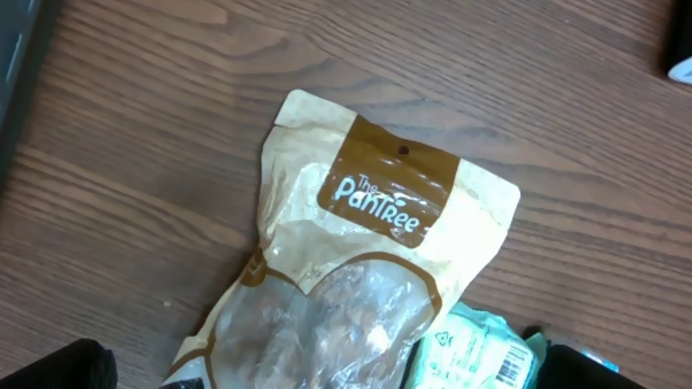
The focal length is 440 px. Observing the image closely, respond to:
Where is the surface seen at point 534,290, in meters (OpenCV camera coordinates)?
(0.127, 0.065, 0.299)

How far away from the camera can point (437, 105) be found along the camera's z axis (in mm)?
287

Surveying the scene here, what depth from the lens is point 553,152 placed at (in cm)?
29.9

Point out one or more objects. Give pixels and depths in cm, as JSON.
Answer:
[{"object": "Pantree pouch", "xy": [358, 278], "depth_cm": 24.6}]

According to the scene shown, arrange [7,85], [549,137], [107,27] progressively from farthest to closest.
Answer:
[549,137]
[107,27]
[7,85]

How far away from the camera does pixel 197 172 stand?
0.876ft

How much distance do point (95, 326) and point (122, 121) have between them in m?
0.129

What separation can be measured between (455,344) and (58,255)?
252 mm

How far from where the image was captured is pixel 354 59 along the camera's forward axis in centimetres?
27.9

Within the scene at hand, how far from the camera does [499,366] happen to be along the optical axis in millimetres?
273

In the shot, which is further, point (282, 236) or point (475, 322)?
point (475, 322)

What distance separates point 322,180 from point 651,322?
0.255m

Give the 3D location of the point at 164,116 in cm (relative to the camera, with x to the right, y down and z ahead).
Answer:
(-11.2, -4.8, 26.4)

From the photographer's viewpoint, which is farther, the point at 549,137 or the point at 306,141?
the point at 549,137

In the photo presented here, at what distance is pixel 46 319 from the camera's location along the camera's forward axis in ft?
0.840

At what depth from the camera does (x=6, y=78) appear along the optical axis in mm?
214

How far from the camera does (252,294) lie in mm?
237

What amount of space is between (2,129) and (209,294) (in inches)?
5.83
